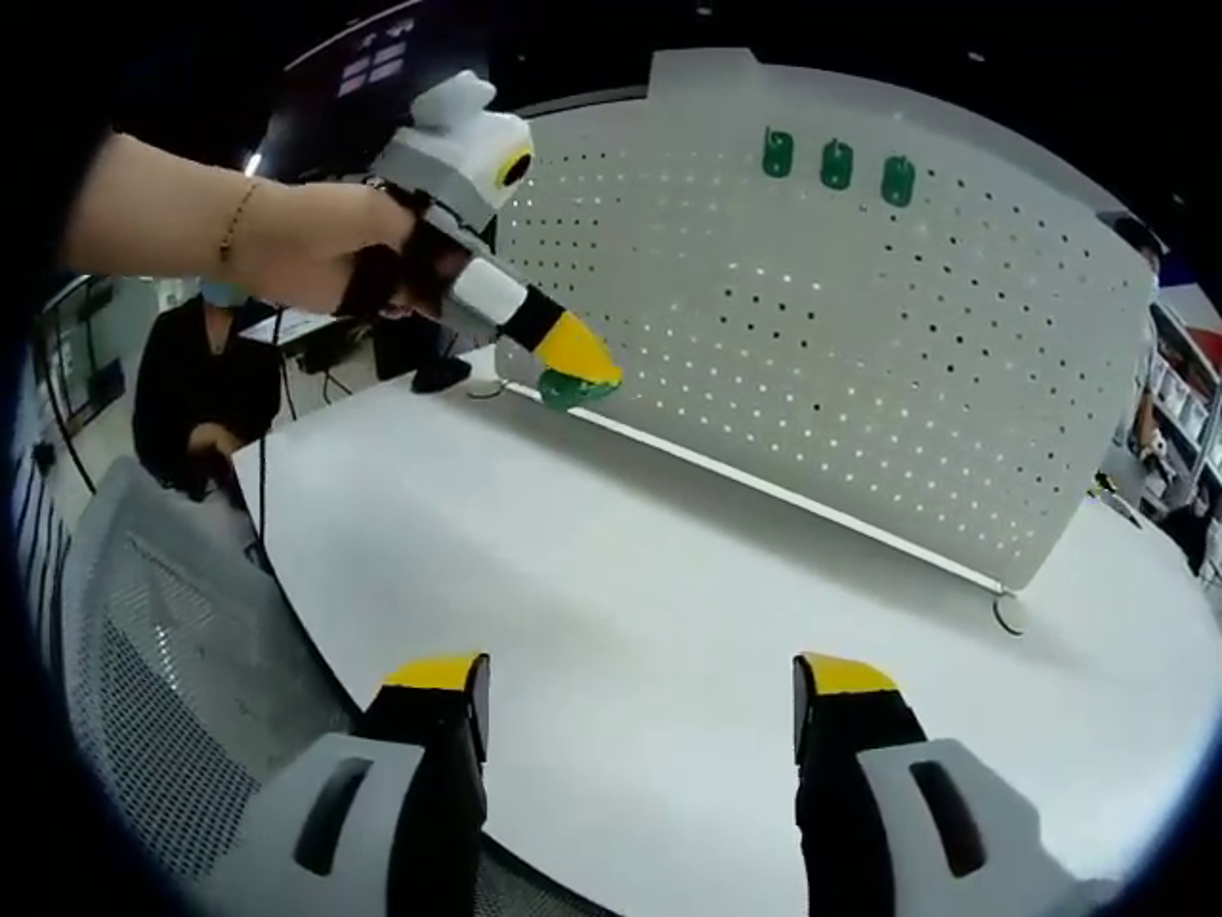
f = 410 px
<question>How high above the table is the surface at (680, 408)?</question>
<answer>It's 5.3 centimetres up.</answer>
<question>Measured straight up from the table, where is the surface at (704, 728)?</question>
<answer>It's 0.0 centimetres up.</answer>
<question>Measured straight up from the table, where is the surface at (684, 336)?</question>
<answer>Its height is 12.8 centimetres.</answer>
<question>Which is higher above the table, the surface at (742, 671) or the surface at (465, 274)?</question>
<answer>The surface at (465, 274) is higher.</answer>
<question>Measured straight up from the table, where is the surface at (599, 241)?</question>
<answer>Its height is 21.1 centimetres.</answer>
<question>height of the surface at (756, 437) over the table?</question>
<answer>It's 5.3 centimetres up.</answer>
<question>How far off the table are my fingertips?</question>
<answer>I'd estimate 10.5 centimetres.</answer>
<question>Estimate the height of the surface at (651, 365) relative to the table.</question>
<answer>Its height is 8.9 centimetres.</answer>
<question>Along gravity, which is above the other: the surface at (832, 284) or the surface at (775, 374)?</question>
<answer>The surface at (832, 284) is higher.</answer>
